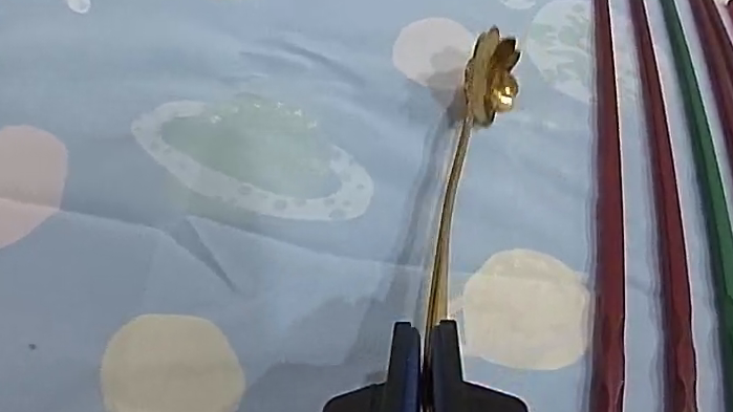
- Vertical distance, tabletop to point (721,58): 0.0 cm.
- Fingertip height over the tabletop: 1.9 cm.
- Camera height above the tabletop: 14.6 cm.
